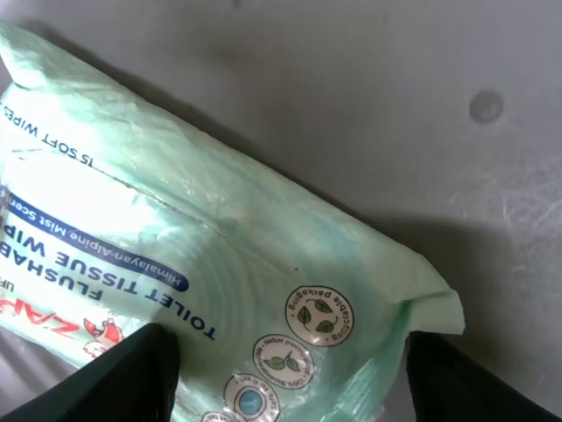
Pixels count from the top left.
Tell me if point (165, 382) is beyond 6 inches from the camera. nope
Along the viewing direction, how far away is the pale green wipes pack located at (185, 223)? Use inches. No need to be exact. roughly 3 inches
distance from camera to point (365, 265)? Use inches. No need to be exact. roughly 3 inches
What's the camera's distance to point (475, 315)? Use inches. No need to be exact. roughly 4 inches
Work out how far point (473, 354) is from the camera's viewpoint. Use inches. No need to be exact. roughly 4 inches
